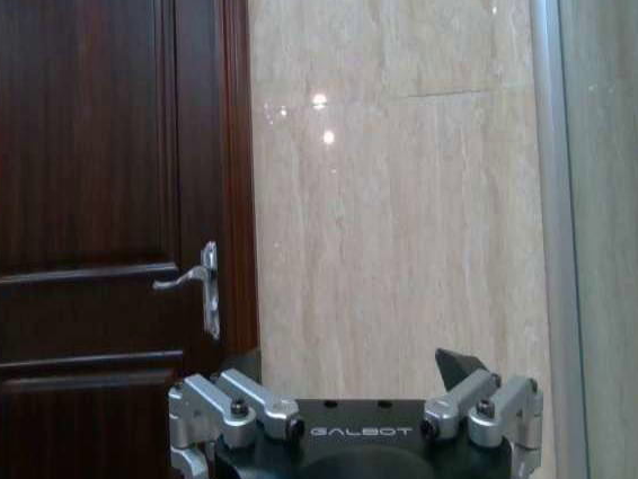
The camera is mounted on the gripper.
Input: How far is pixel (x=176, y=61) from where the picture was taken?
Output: 80.9 centimeters, roughly.
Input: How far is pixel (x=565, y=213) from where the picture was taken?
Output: 61.4 centimeters, roughly.
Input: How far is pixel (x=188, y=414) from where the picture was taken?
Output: 15.6 centimeters, roughly.
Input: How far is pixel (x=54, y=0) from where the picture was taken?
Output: 83.8 centimeters, roughly.
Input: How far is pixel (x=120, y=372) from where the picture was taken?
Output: 80.2 centimeters, roughly.
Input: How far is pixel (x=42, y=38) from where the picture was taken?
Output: 83.7 centimeters, roughly.
